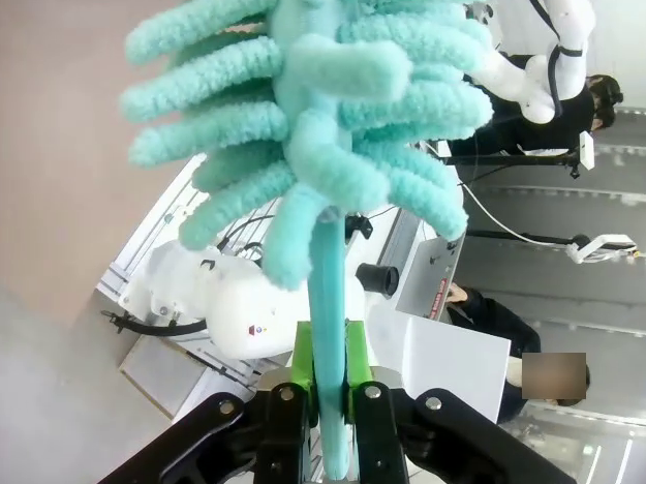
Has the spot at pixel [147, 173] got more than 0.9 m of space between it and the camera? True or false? false
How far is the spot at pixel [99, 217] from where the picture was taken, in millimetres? Approximately 475 mm.
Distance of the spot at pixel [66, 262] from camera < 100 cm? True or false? true
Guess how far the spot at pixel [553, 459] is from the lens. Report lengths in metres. Maybe 1.738 m.
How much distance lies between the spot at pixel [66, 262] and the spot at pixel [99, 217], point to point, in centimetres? I'd say 8.1 cm.
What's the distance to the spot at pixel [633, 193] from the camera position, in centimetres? Depth: 234.7 cm.
